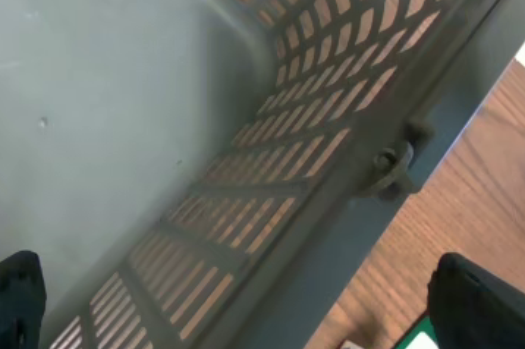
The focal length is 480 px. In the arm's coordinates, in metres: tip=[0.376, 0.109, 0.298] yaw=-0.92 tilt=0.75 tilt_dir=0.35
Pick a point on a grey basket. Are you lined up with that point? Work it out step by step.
Grey basket: pixel (163, 109)
Spot straight below the gripper: (134, 246)
Error right in the image ≈ 0.018 m
Error up in the image ≈ 0.107 m
Image right, in the arm's axes = (cos(yaw), sin(yaw)) = (cos(-0.92), sin(-0.92)) = (0.606, -0.796)
Image up, in the arm's axes = (-sin(yaw), cos(yaw)) = (0.796, 0.606)
Move = error right × image right + error up × image up = 0.018 × (0.606, -0.796) + 0.107 × (0.796, 0.606) = (0.096, 0.051) m
Target = tip + move = (0.376, 0.109) + (0.096, 0.051) = (0.472, 0.160) m
Distance to move = √(0.096² + 0.051²) = 0.109 m
Lined up (within 0.02 m)? 0.109 ≥ 0.02, so no
